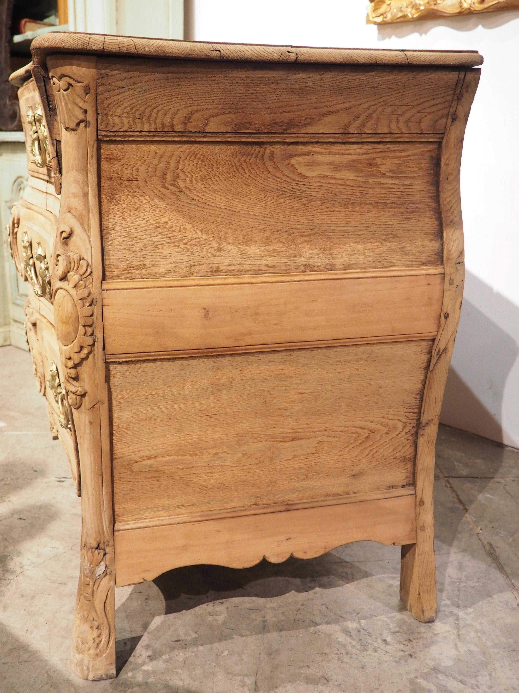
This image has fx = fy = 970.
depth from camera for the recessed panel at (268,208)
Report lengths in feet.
4.4 feet
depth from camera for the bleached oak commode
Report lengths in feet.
4.5 feet
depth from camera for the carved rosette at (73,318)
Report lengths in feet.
4.3 feet
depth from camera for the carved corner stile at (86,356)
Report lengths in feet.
4.4 feet
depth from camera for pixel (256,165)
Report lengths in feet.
4.4 feet
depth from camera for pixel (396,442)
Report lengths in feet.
5.0 feet
